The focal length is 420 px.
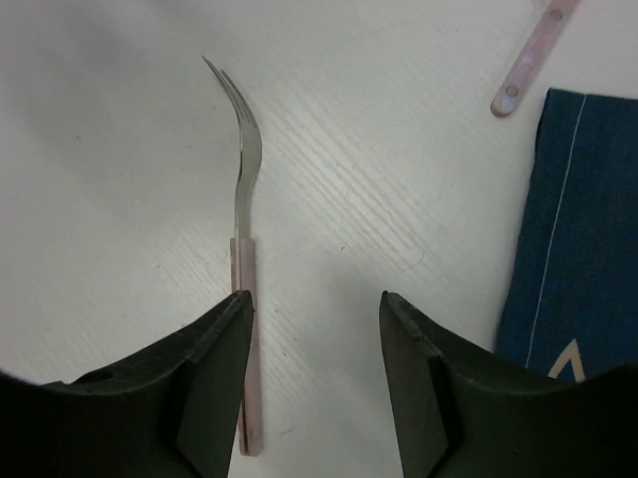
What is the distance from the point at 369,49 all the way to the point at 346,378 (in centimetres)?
17.9

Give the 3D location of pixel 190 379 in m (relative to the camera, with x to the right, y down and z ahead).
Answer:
(-0.025, 0.027, 0.080)

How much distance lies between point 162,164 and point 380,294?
144mm

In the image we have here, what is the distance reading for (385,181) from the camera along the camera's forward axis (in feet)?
0.740

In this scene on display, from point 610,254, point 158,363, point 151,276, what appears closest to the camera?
point 158,363

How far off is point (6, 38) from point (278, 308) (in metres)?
0.241

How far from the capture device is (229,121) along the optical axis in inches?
9.37

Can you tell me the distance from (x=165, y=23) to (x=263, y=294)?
171mm

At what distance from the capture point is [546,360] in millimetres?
206

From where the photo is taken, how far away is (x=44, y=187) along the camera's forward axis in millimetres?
249

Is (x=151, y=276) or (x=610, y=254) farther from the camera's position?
(x=151, y=276)

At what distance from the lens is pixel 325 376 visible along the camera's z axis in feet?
0.728

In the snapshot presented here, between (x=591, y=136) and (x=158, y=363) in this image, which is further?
(x=591, y=136)

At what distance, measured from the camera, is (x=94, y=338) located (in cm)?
23.8

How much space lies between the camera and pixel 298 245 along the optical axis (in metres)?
0.229

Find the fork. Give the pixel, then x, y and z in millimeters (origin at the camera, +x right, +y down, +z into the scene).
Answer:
[244, 264], at (-41, 14, 231)

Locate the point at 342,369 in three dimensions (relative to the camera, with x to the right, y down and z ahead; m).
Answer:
(0.012, 0.069, 0.221)

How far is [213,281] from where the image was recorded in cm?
23.3
